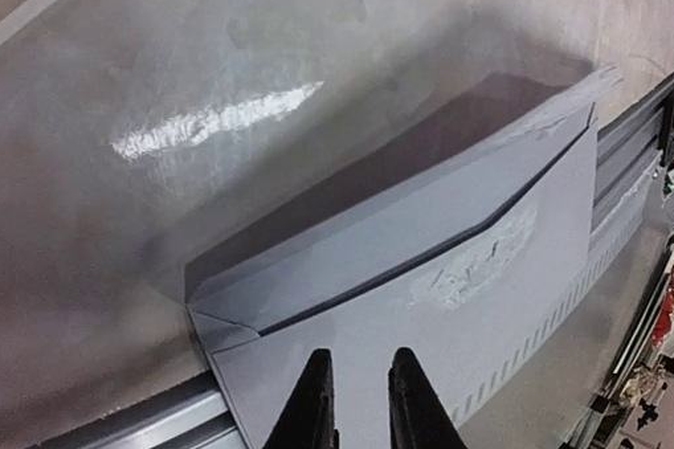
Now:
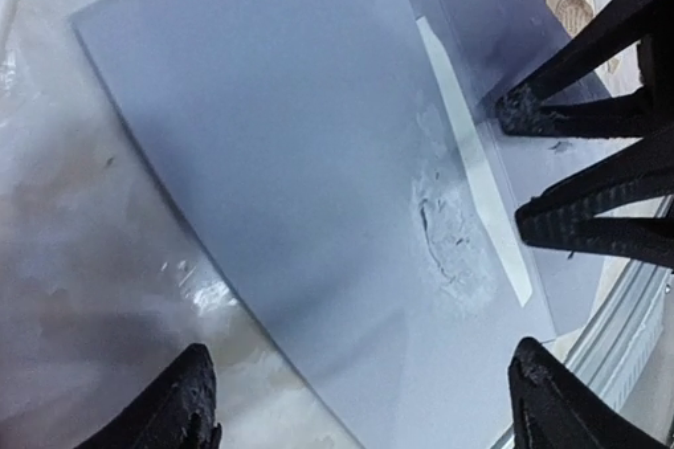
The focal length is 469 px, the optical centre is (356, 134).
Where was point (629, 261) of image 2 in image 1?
[634, 105]
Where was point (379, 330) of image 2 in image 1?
out of view
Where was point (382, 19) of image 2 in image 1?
out of view
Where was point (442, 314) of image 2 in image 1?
out of view
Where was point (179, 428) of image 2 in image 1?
on the gripper
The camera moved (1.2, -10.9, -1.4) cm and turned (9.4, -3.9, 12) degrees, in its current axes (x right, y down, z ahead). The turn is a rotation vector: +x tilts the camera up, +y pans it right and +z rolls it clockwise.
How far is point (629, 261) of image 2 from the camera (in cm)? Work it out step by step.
In image 1: (634, 105)
Lens distortion: too large to triangulate
Depth ≈ 29.1 cm
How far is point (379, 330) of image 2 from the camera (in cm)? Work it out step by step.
In image 1: out of view, so can't triangulate
Depth ≈ 13.9 cm
